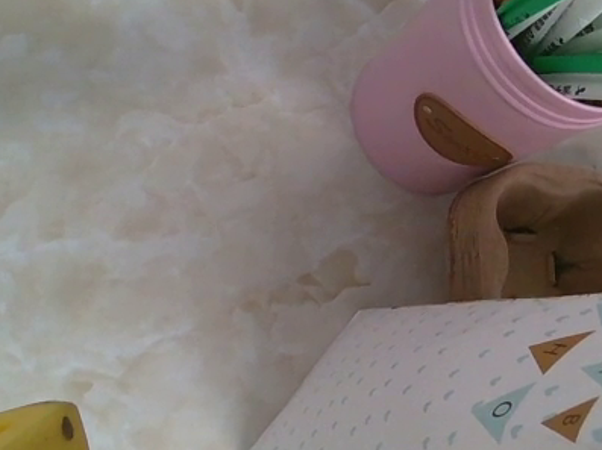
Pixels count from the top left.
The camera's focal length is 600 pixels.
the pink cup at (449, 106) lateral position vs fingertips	1.8 inches to the right
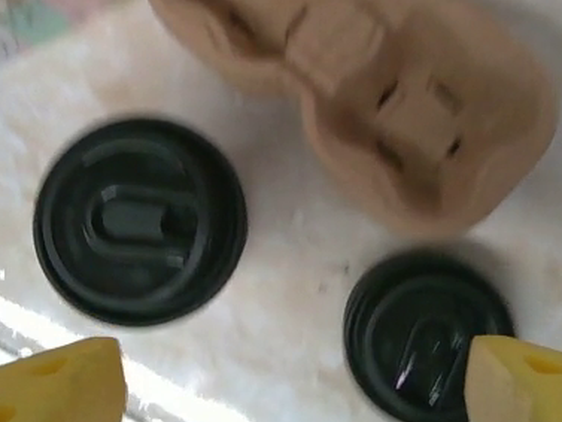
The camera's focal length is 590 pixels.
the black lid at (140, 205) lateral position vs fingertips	2.4 inches to the left
